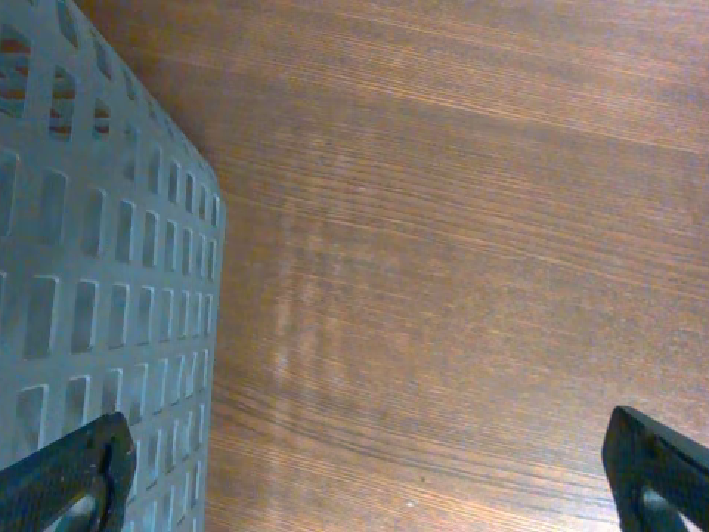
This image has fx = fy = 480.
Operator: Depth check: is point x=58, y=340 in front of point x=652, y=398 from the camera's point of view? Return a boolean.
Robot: true
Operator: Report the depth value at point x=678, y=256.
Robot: approximately 13.3 in
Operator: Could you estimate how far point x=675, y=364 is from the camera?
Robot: approximately 12.9 in
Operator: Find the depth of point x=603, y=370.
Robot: approximately 13.2 in
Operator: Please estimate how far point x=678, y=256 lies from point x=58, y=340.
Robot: approximately 14.9 in
